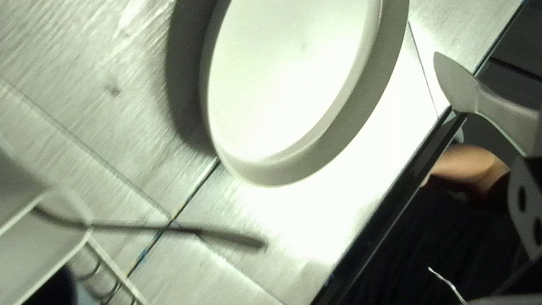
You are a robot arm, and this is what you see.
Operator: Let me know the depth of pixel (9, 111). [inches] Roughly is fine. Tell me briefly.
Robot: From where the picture was taken, pixel (9, 111) is about 16 inches away.
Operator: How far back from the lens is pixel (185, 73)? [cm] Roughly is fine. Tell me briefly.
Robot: Pixel (185, 73) lies at roughly 49 centimeters from the camera.
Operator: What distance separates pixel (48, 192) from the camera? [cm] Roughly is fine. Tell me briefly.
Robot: From the viewpoint of this photo, pixel (48, 192) is 30 centimeters away.
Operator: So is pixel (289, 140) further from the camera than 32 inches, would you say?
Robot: nope
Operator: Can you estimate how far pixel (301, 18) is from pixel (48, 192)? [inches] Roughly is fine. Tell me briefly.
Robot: A straight line from pixel (48, 192) to pixel (301, 18) would be 12 inches long.
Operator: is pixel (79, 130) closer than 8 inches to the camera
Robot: nope
